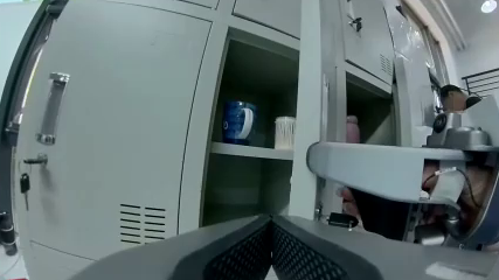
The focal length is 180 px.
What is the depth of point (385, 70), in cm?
51.4
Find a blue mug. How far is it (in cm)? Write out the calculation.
Location: (240, 114)
Endpoints: (223, 121), (253, 124)
Apparent span = sqrt((253 - 223)^2 + (124 - 121)^2) = 30 px
Actual span ≈ 6.5 cm
Depth = focal length * actual span / apparent span = 180 * 6.5 / 30 = 39.0 cm
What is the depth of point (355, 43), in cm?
45.7
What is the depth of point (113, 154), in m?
0.198
